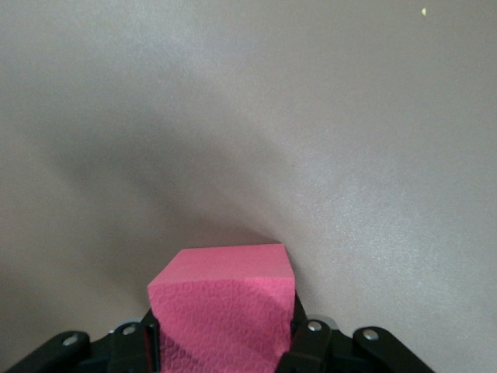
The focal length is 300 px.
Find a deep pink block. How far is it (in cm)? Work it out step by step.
Location: (221, 301)
Edge pixels: (154, 315), (292, 307)
Size in pixels = √((292 - 154)² + (315 - 307)²) = 138 px
Physical size ≈ 5.4 cm
Distance from the camera = focal length × physical size / size in pixels = 300 × 5.4 / 138 = 11.7 cm
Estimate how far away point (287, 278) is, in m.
0.12
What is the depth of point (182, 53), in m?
0.17
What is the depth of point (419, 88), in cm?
16.8
